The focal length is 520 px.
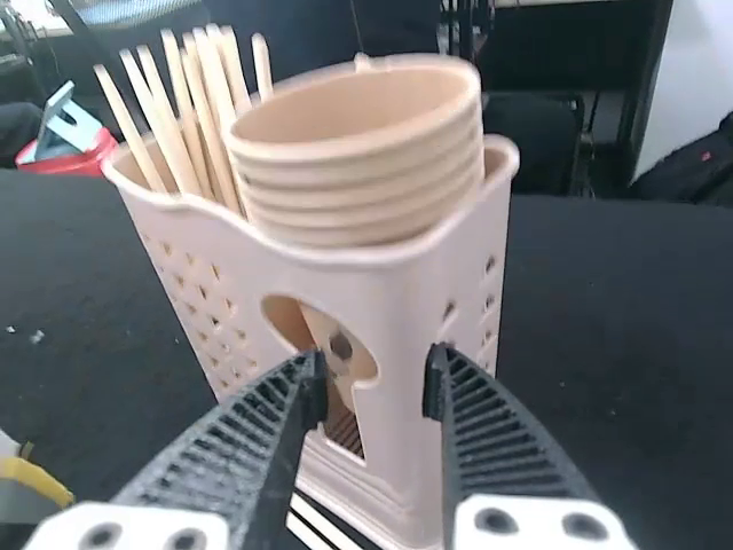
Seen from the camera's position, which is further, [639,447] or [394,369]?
[639,447]

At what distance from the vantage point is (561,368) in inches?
10.97

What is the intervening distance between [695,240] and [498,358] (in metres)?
0.16

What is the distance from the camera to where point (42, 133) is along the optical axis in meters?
1.23

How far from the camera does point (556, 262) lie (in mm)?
342

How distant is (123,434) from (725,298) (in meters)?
0.34

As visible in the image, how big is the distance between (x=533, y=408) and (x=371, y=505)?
0.10 meters

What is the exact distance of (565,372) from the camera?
27.7 cm

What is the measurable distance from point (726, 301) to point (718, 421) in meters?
0.09

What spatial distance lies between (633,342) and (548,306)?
0.05m

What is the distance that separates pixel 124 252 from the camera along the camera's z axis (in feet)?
1.39

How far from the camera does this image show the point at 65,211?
0.50 metres

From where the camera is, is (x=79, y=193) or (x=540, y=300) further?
(x=79, y=193)

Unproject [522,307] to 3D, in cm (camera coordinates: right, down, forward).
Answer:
(9.9, 2.4, 31.6)

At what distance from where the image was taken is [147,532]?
73 millimetres

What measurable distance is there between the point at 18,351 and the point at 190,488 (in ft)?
1.09

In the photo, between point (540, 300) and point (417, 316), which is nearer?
point (417, 316)

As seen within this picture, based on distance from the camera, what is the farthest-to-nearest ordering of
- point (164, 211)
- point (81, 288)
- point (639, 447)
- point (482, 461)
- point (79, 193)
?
point (79, 193) → point (81, 288) → point (639, 447) → point (164, 211) → point (482, 461)

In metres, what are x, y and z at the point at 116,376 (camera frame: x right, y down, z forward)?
(-0.147, 0.065, 0.315)

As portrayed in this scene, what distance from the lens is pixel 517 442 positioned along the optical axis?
9.2cm

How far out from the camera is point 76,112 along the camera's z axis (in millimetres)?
1271

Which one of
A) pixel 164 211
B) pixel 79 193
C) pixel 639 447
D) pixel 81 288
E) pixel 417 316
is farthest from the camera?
pixel 79 193

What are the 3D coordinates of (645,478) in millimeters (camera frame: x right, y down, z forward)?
(125, 93, 229)
